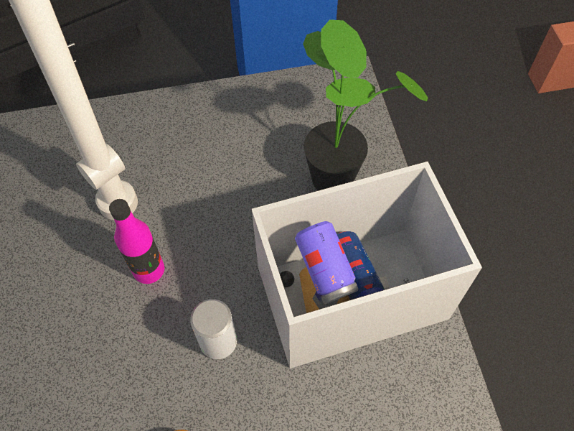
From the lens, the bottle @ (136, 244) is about 102.3 centimetres away.
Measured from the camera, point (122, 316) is 111.7 centimetres away.
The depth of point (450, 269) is 101.8 centimetres.
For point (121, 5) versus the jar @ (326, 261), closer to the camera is the jar @ (326, 261).
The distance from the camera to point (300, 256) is 115.5 centimetres.
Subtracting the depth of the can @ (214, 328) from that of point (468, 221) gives 129.8 centimetres.
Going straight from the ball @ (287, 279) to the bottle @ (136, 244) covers 27.5 centimetres.
